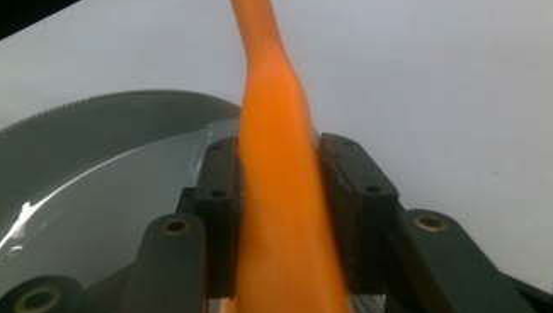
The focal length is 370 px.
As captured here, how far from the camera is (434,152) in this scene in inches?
7.20

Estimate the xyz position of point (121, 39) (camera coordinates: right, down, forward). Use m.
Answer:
(-0.141, -0.106, 0.322)

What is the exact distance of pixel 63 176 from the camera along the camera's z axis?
0.623 feet

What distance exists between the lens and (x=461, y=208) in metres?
0.158

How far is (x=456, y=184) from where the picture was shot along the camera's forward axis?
168 millimetres

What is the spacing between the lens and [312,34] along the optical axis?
286 millimetres

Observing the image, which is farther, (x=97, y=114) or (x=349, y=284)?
(x=97, y=114)

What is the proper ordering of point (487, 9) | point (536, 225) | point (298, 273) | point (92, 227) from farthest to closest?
1. point (487, 9)
2. point (92, 227)
3. point (536, 225)
4. point (298, 273)

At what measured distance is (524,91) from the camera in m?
0.209

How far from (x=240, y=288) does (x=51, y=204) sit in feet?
0.498

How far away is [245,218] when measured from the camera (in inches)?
3.35

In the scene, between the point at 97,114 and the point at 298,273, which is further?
the point at 97,114

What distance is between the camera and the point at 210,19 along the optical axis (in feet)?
1.084

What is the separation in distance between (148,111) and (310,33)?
0.146 meters

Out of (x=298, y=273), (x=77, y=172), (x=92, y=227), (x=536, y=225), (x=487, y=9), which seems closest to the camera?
(x=298, y=273)

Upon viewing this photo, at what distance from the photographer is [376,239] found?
0.079 metres

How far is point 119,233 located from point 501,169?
0.577 ft

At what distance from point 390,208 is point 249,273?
3.2 centimetres

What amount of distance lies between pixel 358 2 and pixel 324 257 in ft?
0.958

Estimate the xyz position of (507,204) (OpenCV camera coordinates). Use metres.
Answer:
(0.093, 0.019, 0.158)

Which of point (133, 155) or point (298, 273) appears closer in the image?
point (298, 273)

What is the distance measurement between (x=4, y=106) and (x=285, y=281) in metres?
0.288

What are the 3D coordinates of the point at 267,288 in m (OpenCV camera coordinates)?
(-0.002, 0.026, 0.073)
